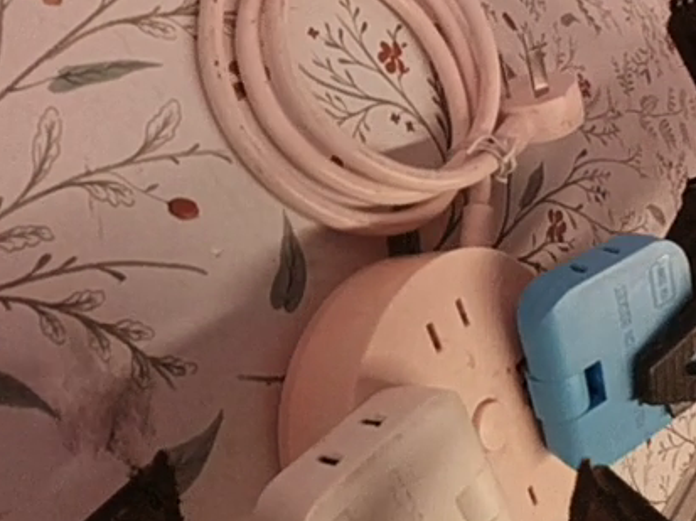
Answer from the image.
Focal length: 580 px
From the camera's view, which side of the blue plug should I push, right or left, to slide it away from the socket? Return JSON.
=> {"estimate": "left"}
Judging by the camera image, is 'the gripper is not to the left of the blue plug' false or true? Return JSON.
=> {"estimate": "false"}
